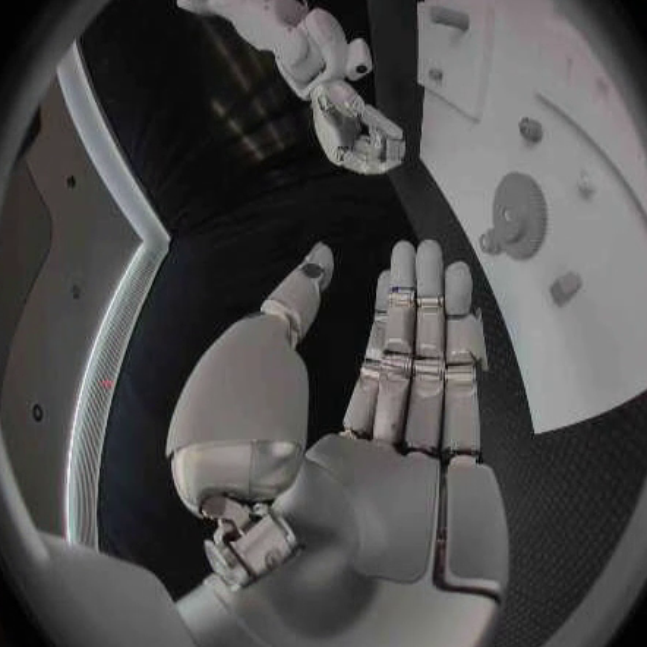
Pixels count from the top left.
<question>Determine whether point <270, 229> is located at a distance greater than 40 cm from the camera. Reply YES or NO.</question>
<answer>YES.</answer>
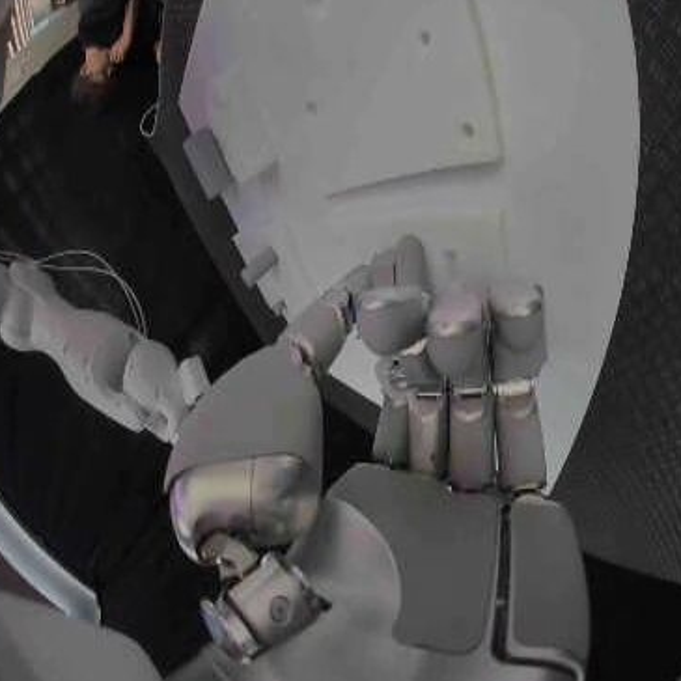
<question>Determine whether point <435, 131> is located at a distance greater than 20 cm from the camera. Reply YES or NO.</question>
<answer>NO.</answer>
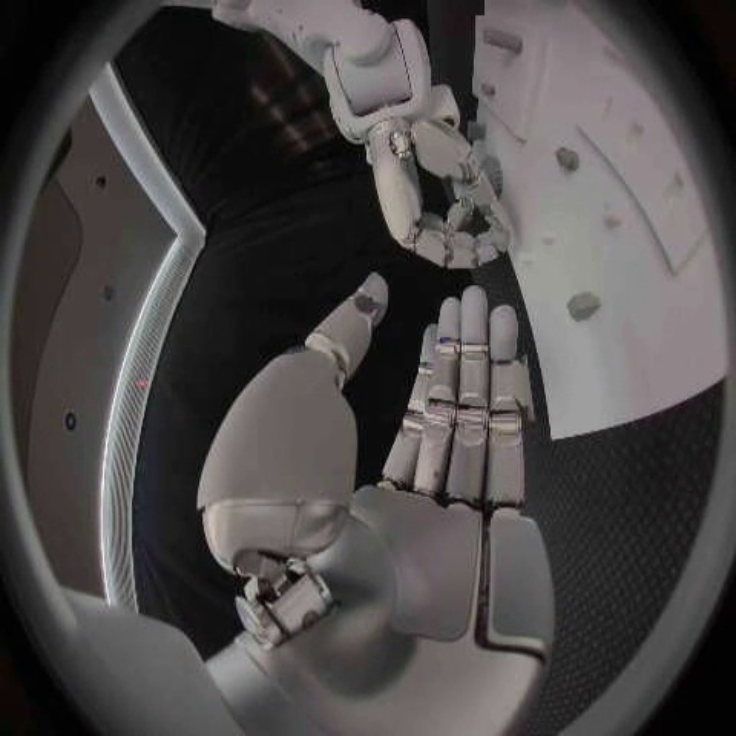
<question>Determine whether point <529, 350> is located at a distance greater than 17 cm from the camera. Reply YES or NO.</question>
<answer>YES.</answer>
